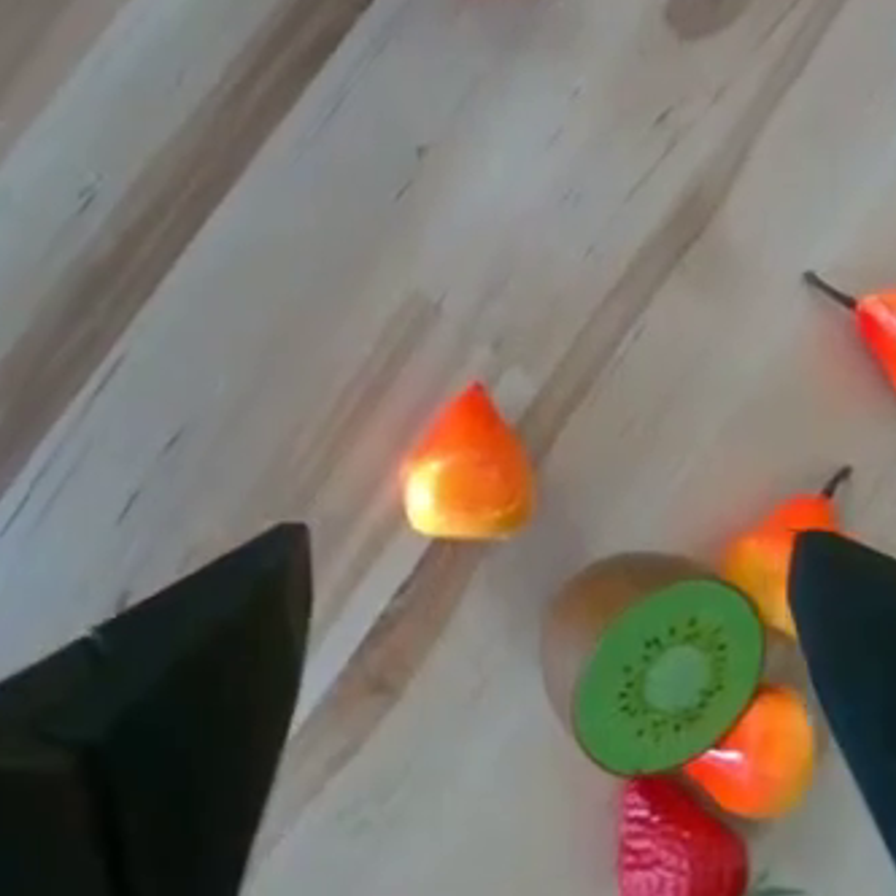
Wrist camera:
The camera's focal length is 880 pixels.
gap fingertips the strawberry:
126 mm
